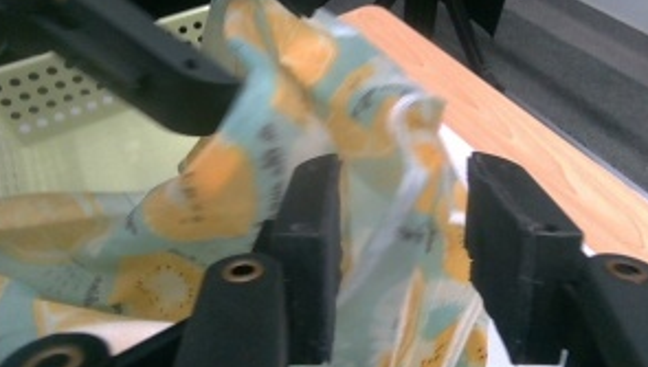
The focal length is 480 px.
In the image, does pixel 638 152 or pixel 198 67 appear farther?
pixel 638 152

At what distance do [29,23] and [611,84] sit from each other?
1657 millimetres

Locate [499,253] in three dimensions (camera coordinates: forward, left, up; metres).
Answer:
(0.082, -0.031, -0.012)

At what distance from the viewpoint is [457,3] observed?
1421mm

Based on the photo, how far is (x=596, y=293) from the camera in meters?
0.063

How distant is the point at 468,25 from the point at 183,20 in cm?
119.2

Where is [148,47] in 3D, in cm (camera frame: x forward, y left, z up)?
(8.7, 3.1, 2.4)

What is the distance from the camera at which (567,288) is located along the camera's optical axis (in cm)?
7.0

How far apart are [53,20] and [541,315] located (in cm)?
11.5

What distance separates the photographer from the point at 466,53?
1.473 m

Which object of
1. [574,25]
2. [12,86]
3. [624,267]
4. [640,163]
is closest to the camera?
[624,267]

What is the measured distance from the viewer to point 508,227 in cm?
7.8

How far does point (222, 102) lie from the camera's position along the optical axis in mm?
103

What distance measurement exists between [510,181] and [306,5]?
10.4cm

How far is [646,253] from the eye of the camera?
0.382 metres

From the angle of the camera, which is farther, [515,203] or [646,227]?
[646,227]

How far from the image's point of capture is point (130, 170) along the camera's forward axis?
17.64 inches

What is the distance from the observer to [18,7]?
4.13 inches

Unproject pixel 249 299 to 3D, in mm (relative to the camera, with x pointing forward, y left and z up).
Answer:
(64, 10, -15)

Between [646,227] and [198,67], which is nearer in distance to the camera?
[198,67]

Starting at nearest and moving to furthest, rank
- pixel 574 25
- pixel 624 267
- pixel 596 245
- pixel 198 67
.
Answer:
pixel 624 267 < pixel 198 67 < pixel 596 245 < pixel 574 25

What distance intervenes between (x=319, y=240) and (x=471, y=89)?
495 millimetres
